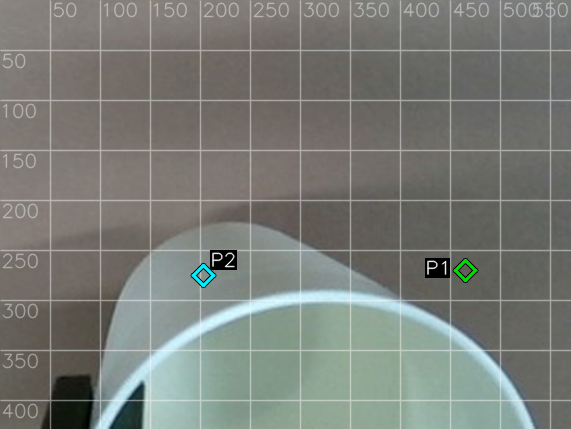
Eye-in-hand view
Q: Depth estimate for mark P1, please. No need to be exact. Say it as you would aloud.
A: Two hundred fifty-nine millimetres.
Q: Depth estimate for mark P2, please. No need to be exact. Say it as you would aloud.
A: One hundred sixty-six millimetres.
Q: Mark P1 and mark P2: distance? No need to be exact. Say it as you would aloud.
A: One hundred sixteen millimetres.
